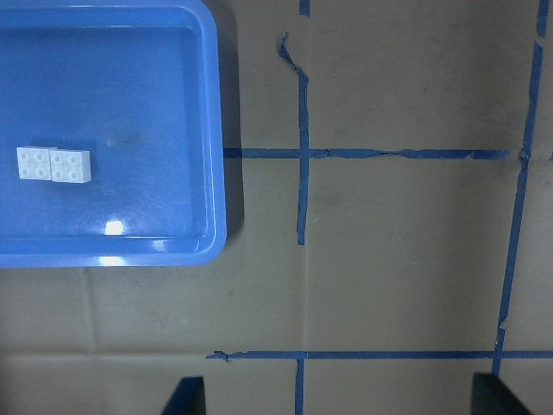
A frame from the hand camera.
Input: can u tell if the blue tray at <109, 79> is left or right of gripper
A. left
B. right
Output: A
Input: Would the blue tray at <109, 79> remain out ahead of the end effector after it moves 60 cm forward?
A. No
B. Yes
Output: A
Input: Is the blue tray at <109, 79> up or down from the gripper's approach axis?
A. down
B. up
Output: B
